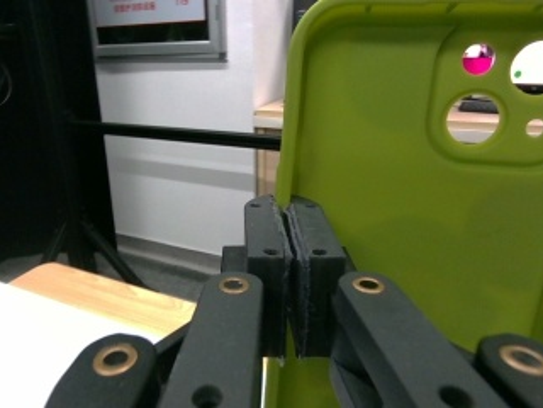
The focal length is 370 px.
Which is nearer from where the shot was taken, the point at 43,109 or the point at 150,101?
the point at 43,109

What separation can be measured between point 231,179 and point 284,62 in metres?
0.544

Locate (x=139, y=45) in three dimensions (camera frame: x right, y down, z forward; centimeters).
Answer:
(-51.0, -61.4, 139.1)

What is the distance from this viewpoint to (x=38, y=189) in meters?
1.401

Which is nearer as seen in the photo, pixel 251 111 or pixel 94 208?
pixel 251 111

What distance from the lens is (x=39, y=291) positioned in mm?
555

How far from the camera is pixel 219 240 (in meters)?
1.661

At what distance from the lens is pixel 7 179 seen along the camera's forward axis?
1.306 metres

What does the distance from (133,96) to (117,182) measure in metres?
0.446

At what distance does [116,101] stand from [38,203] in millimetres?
530

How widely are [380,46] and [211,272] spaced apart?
5.441ft

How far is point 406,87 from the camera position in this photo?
113 mm

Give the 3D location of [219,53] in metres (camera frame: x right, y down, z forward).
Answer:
(-0.187, -0.539, 1.310)

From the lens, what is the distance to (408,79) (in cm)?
11.2

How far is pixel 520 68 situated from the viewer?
1.361 meters

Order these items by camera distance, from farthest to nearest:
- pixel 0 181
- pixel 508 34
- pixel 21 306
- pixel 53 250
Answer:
1. pixel 53 250
2. pixel 0 181
3. pixel 21 306
4. pixel 508 34

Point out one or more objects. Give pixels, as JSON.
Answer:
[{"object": "case", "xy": [433, 196]}]

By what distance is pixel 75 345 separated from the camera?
42.9cm
